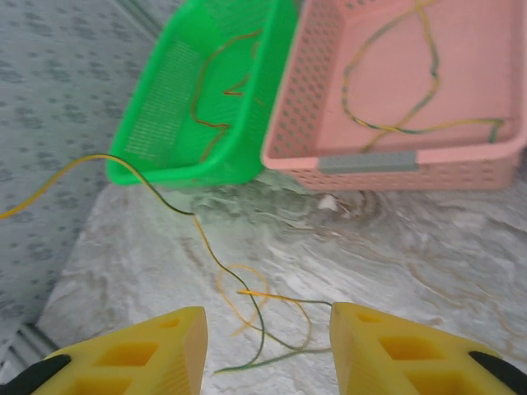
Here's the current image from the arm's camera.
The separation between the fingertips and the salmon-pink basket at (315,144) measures 31.5cm.
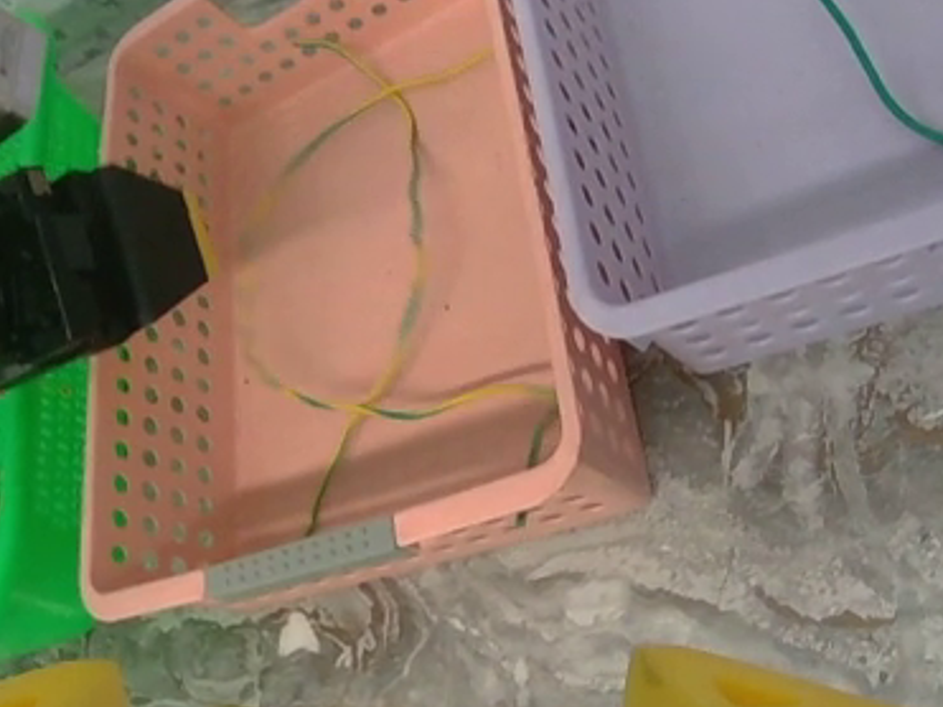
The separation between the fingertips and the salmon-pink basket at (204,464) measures 35.9cm.
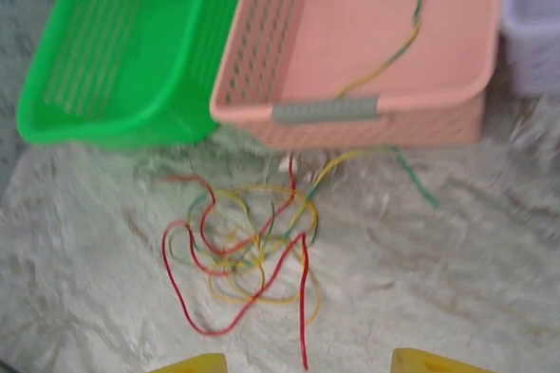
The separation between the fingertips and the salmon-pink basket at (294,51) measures 37.2cm.
